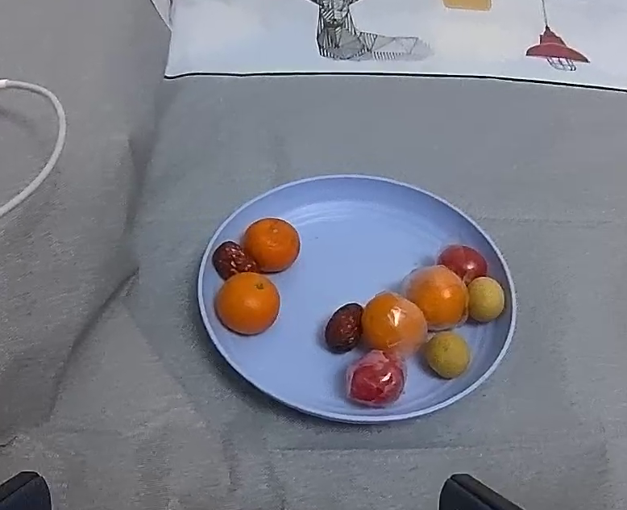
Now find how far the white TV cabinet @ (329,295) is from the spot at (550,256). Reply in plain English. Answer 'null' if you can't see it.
null
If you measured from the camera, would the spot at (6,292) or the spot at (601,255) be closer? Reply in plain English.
The spot at (6,292) is closer to the camera.
